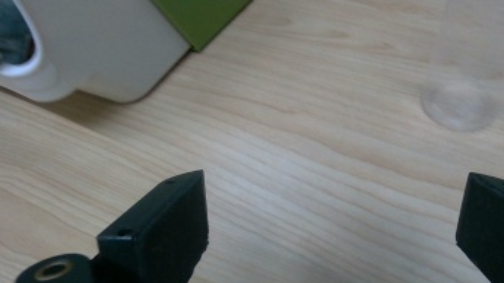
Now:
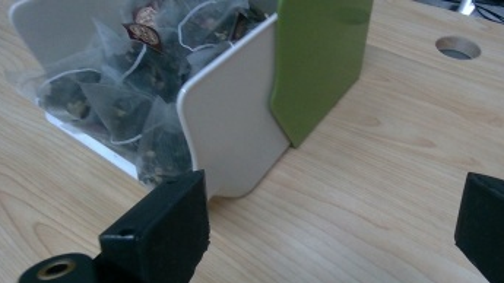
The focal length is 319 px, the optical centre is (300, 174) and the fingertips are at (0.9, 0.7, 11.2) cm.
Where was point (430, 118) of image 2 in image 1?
[343, 13]
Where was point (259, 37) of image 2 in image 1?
out of view
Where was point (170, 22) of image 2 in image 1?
out of view
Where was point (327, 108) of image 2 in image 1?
[234, 13]
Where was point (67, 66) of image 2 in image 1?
out of view
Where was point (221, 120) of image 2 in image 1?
out of view
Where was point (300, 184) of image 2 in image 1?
[202, 84]
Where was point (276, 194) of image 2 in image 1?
[176, 95]
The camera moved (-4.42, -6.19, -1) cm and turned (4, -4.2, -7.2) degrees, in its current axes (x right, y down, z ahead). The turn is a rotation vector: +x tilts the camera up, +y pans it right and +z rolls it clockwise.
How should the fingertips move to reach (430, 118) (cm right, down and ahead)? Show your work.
Match in image 1: (343, 13)
Lens distortion: small
Corrected for the turn = (343, 13) rotated by (-4, 4.2, 7.2) degrees = (384, 46)
Disparity in y = 46 - 118 = -72 px
Pixels from centre = 46 - 174 = -128 px
Depth = (focal length · move down - pixels from centre · move ahead) / disparity = (319 · (-6.19) - (-128) · (-1)) / (-72) = (-1974.61 - 128) / (-72) = -2102.61 / (-72) = 29.2 cm
Right of the camera = (x - centre x) · depth / focal length = (430 - 300) · 29.2 / 319 = 11.9 cm
Down from the camera = (y - centre y) · depth / focal length = (118 - 174) · 29.2 / 319 = -5.1 cm
Offset = (right, down, depth) - fingertips = (11.9, -5.1, 29.2) - (0.9, 0.7, 11.2) = (11.0, -5.8, 18.0) cm
Would closing now pinch that exact spot? no
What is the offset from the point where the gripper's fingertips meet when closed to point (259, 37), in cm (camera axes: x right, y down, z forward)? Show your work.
Match in image 1: out of view, so can't triangulate
Estimated depth ≈ 15.7 cm
Right of the camera = (x - centre x) · depth / focal length = (259 - 300) · 15.7 / 319 = -2.0 cm
Down from the camera = (y - centre y) · depth / focal length = (37 - 174) · 15.7 / 319 = -6.7 cm
Offset = (right, down, depth) - fingertips = (-2.0, -6.7, 15.7) - (0.9, 0.7, 11.2) = (-2.9, -7.4, 4.5) cm
Would closing now pinch that exact spot? no
